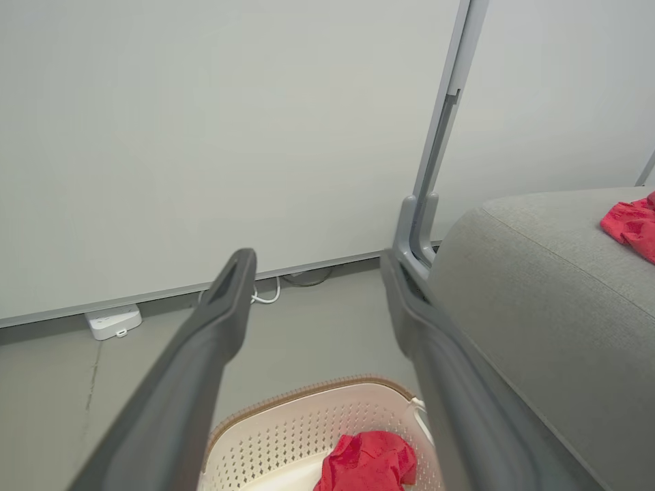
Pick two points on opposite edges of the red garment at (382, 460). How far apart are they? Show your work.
Real span ≈ 12.9 cm
Opposite edges: (323, 460), (416, 460)
Span in pixels = 416 - 323 = 93 px
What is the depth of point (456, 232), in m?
0.642
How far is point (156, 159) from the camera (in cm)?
56.1
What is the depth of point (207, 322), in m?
0.077
